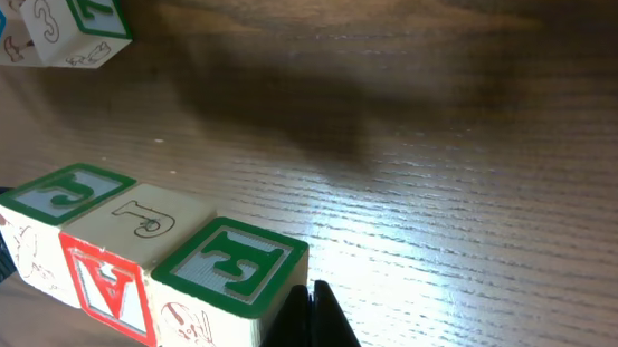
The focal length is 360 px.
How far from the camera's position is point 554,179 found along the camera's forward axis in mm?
124

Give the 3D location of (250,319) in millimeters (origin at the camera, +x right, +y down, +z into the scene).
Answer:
(-13, 31, 77)

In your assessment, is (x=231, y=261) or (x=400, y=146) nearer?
(x=231, y=261)

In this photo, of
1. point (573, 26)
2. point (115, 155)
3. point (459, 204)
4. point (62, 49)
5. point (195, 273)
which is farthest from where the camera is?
point (115, 155)

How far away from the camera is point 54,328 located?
0.258 meters

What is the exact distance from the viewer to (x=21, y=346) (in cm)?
28.1

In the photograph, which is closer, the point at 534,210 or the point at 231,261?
the point at 231,261

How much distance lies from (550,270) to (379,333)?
7.2cm

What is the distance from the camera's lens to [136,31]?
6.94 inches

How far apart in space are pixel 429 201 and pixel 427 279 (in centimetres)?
3.3

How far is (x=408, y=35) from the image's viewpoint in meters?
0.132

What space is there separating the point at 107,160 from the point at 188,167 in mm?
57

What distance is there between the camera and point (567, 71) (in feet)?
0.384

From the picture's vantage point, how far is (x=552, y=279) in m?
0.130

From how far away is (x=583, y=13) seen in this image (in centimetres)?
11.3

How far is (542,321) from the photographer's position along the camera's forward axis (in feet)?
0.440

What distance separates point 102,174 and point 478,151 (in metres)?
0.131

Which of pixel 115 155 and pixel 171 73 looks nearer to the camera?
pixel 171 73

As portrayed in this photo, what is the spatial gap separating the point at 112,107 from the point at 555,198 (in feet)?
0.678

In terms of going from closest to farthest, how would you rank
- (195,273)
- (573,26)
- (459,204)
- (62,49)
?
(195,273) < (573,26) < (459,204) < (62,49)

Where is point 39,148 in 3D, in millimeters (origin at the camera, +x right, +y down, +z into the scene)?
(-170, -15, 222)

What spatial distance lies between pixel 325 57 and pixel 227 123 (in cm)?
5.5

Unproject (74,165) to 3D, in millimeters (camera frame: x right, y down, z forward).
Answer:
(-81, -3, 122)
